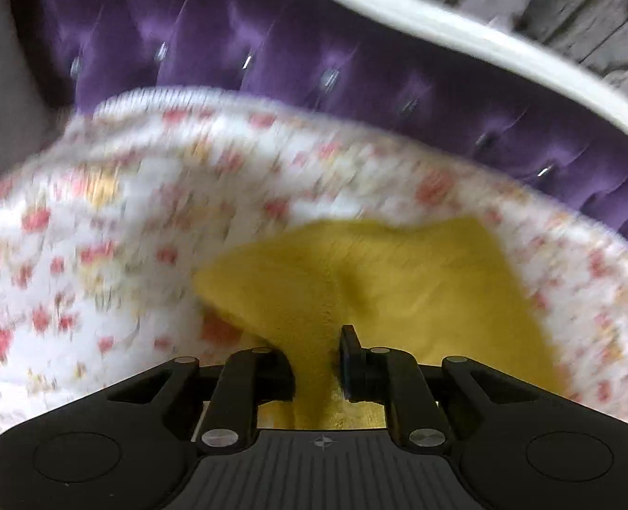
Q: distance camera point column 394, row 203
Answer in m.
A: 0.288
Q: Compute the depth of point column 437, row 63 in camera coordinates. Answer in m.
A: 0.314
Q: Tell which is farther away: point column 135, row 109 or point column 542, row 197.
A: point column 542, row 197
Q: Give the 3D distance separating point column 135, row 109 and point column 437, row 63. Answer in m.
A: 0.313
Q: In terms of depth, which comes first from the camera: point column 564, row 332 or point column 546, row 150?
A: point column 564, row 332
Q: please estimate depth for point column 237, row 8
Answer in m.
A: 0.284
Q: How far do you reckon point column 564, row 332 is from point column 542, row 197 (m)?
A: 0.184
